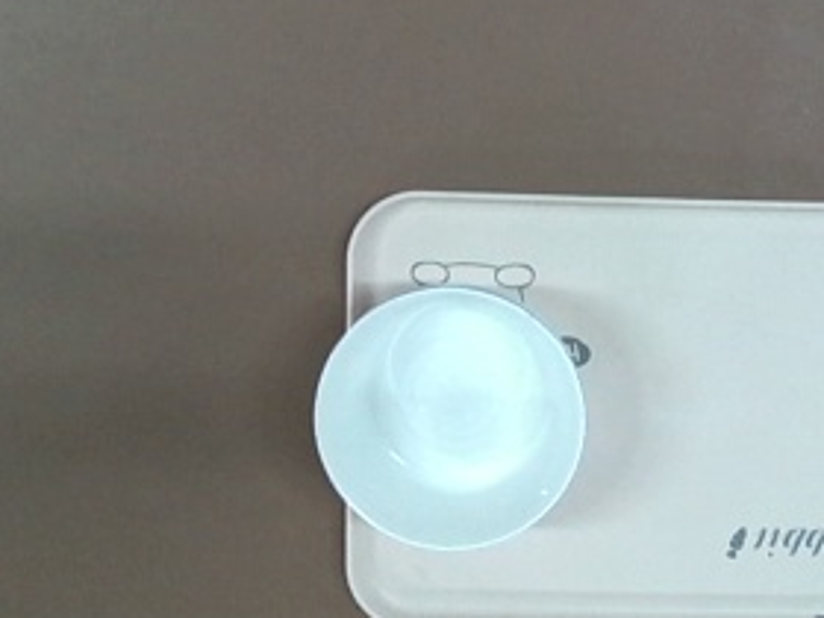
To turn away from the cream rectangular tray @ (x=781, y=354), should the wrist camera pan right or left?
left
Would the cream rectangular tray @ (x=781, y=354) be on the right or left hand side of a person looking over the camera's shoulder?
right
